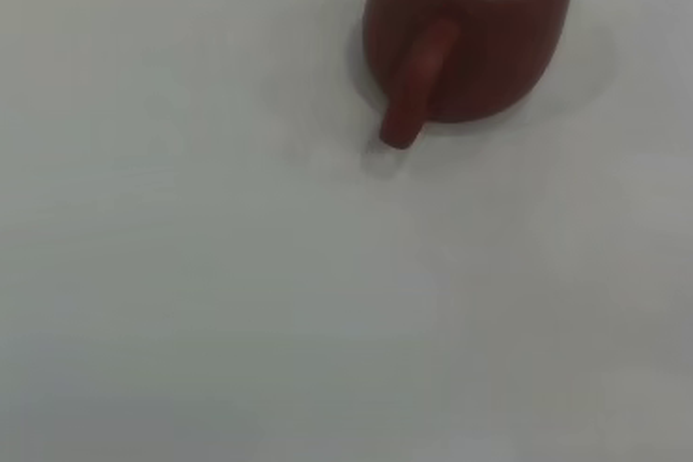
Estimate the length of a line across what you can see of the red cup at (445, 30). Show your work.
Real span ≈ 9.2 cm
Edge pixels: (363, 30), (561, 30)
Span in pixels = 561 - 363 = 198 px
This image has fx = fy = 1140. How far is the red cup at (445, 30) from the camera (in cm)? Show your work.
Depth = focal length * real span / span in pixels = 1140 * 9.2 / 198 = 53.0 cm
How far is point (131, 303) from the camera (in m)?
0.545
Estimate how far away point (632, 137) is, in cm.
58.3
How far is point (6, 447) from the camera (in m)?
0.514
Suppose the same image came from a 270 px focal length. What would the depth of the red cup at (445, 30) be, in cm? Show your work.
Depth = focal length * real span / span in pixels = 270 * 9.2 / 198 = 12.5 cm
